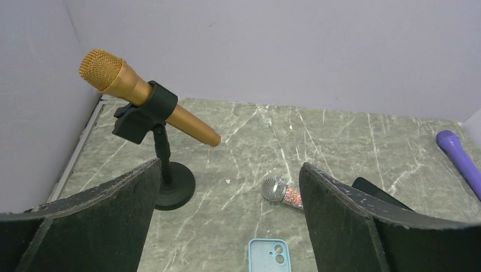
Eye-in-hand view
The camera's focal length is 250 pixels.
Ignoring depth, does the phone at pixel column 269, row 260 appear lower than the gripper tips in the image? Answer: yes
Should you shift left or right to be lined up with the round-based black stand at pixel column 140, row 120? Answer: left
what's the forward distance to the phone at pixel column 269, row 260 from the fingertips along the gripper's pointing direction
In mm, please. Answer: roughly 27 millimeters
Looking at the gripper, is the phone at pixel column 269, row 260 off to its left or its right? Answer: right
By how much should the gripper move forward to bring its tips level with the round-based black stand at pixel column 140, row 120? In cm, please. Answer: roughly 15.2 centimeters
